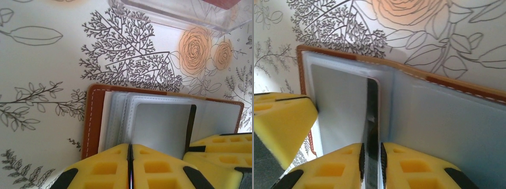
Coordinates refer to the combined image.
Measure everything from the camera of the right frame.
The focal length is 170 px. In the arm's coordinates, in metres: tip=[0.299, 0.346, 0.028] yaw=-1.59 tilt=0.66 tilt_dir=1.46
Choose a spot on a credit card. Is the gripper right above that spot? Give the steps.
Credit card: pixel (372, 108)
Spot straight below the gripper: (373, 149)
Offset right in the picture ~ -0.001 m
Offset up in the picture ~ 0.026 m
Picture right, in the arm's axes = (cos(yaw), sin(yaw)) = (cos(-1.59), sin(-1.59)) = (-0.019, -1.000)
Picture up, in the arm's axes = (-sin(yaw), cos(yaw)) = (1.000, -0.019)
Move = offset right * picture right + offset up * picture up = -0.001 * (-0.019, -1.000) + 0.026 * (1.000, -0.019) = (0.026, 0.001) m
Goal = tip + move = (0.299, 0.346) + (0.026, 0.001) = (0.325, 0.347) m
Distance to move = sqrt(0.026**2 + 0.001**2) = 0.026 m
Lined up (within 0.02 m)? 0.026 >= 0.02, so no
